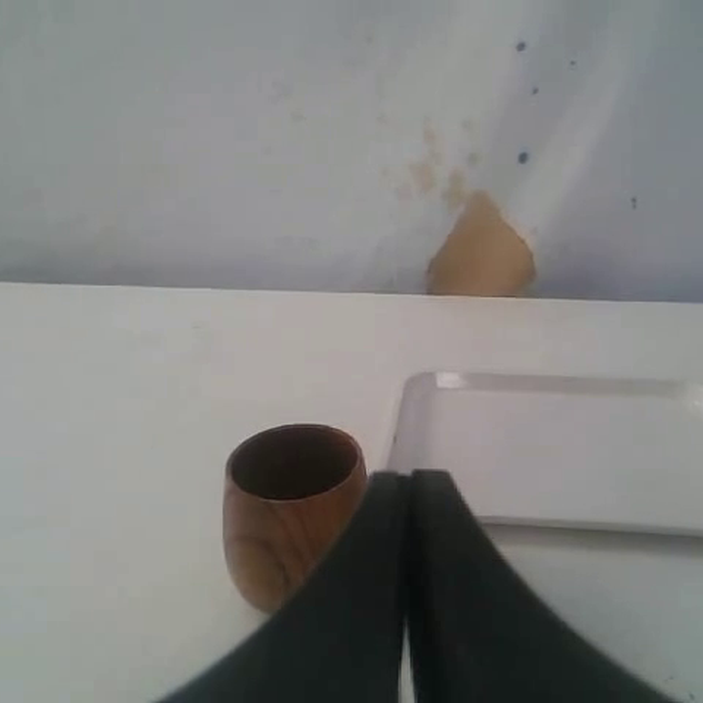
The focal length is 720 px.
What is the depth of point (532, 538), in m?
0.41
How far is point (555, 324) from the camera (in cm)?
68.0
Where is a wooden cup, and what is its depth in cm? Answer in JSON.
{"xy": [293, 506], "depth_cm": 31.7}
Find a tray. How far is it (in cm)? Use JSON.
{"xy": [589, 454], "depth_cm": 48.2}
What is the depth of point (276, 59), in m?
0.69
